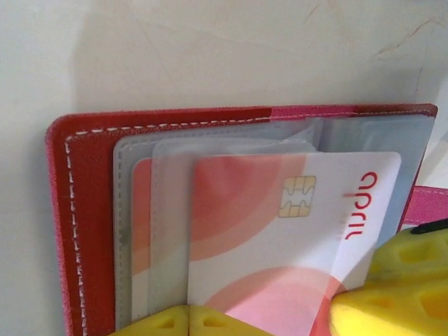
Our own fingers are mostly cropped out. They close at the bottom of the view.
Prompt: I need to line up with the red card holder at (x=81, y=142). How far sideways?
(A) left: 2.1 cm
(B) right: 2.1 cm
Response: A

